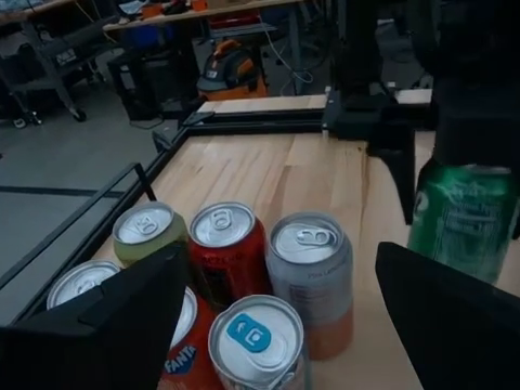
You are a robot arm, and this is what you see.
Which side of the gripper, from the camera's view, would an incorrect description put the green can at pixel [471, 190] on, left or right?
left
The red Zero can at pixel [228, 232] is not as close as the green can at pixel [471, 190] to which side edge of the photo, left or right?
right
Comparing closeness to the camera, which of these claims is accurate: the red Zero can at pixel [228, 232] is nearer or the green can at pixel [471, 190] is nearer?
the green can is nearer
